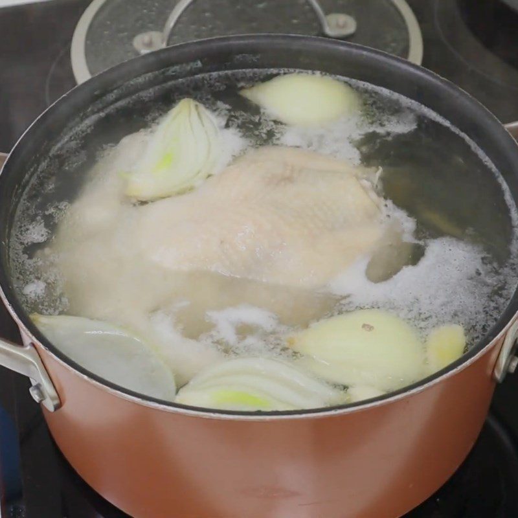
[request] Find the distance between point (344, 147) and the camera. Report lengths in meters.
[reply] 0.651 m.
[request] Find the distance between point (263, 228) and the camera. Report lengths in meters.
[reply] 0.602 m.
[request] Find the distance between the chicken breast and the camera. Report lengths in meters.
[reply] 0.605 m.
